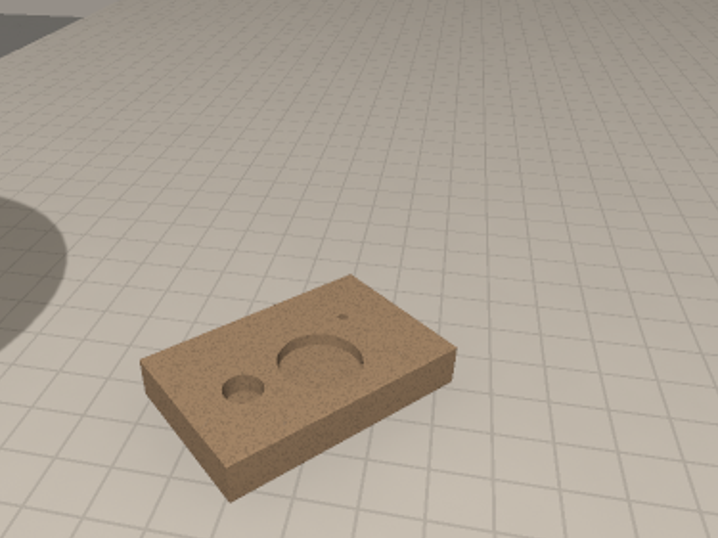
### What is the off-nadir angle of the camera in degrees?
Around 58°.

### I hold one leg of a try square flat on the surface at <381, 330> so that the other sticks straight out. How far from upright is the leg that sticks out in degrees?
Around 0°.

